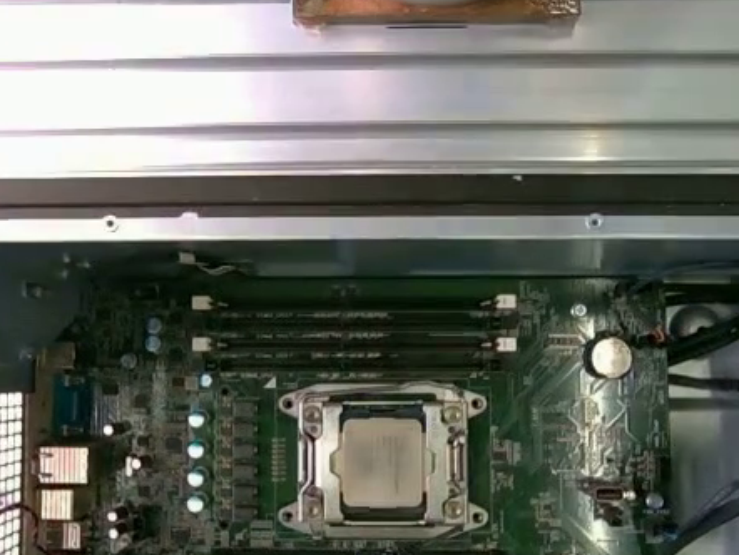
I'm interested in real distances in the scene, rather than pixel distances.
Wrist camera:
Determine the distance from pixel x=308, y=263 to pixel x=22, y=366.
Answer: 0.137 meters
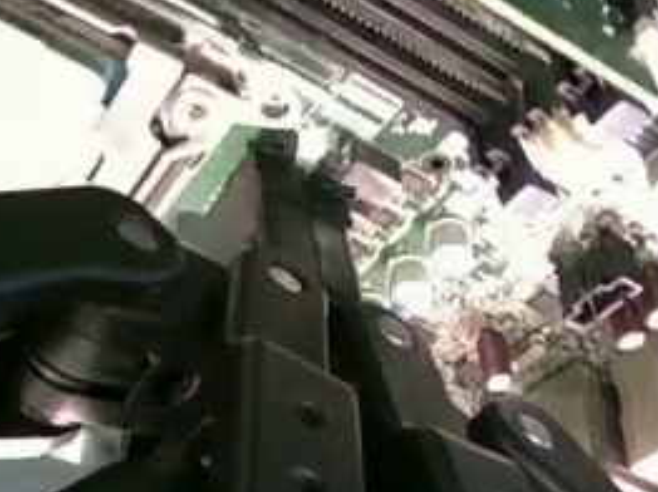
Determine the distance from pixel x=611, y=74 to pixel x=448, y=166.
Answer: 0.056 meters
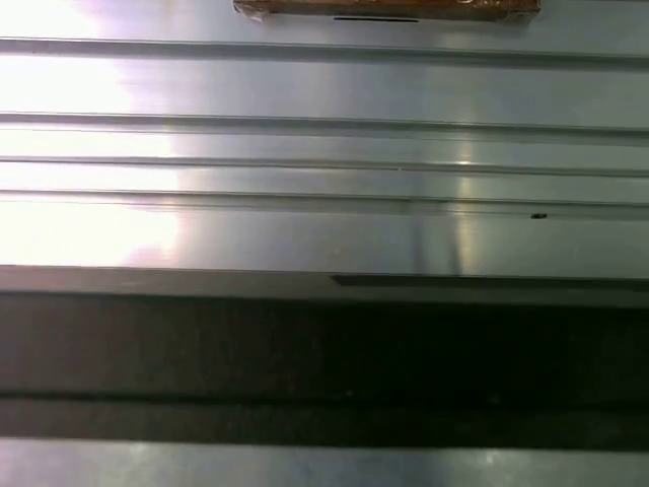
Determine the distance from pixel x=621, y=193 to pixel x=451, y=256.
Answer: 0.100 meters
